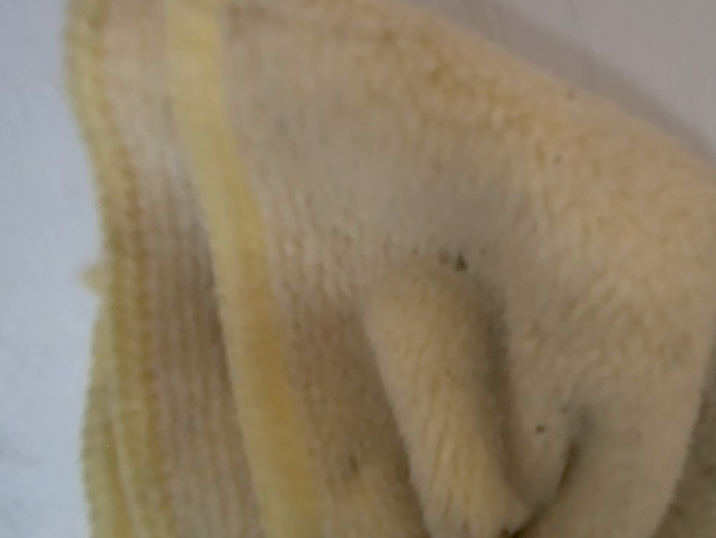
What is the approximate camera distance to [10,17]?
100 mm

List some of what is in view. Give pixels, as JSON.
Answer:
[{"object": "cloth", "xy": [494, 280]}]

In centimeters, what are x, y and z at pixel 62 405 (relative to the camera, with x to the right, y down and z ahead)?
(-5.4, 2.5, 11.2)

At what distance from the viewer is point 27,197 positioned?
105 mm

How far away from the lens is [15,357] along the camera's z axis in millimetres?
112

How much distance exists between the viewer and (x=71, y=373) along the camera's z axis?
0.109 metres

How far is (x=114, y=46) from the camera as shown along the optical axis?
0.279 feet

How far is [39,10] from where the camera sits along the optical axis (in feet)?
0.321

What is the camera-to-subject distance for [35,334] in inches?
4.34

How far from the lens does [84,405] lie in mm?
110
